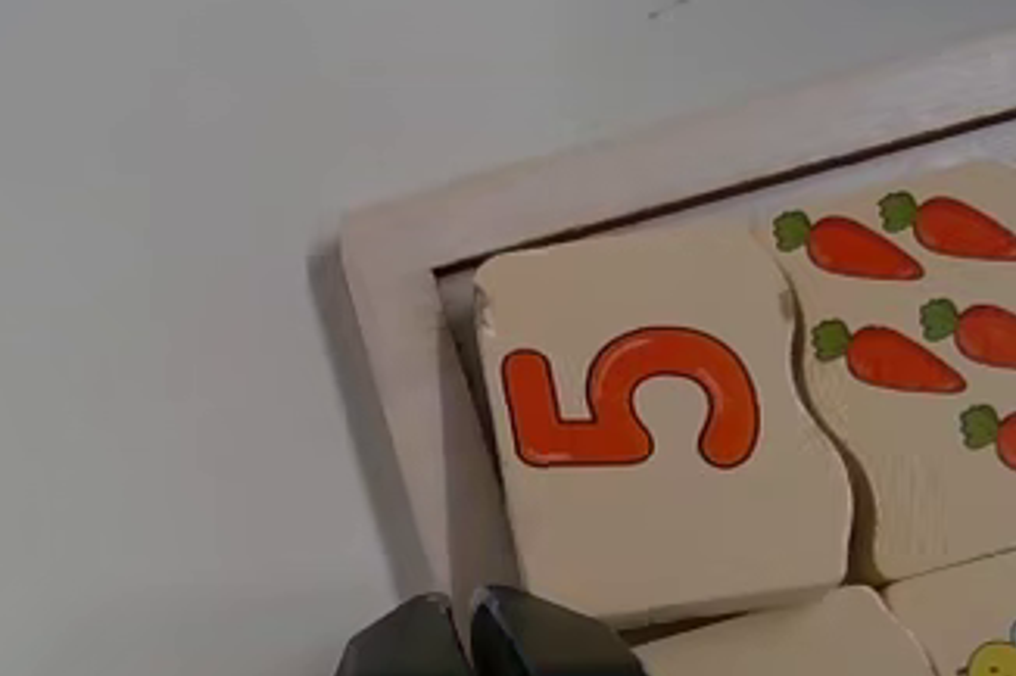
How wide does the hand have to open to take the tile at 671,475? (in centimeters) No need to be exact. Approximately 3 centimeters
